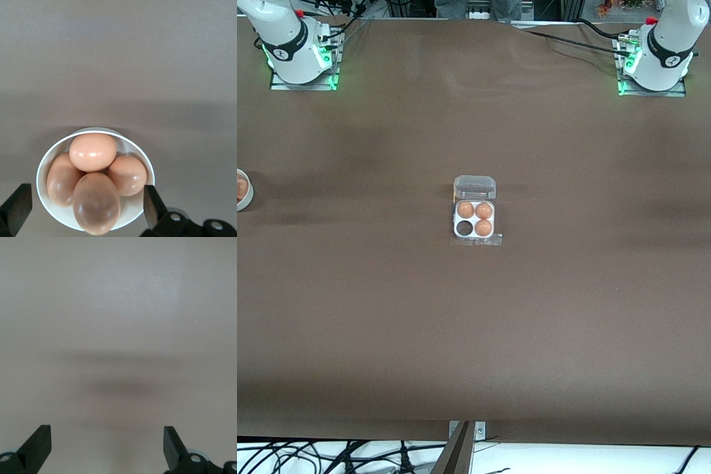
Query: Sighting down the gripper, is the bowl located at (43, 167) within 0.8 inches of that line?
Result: no
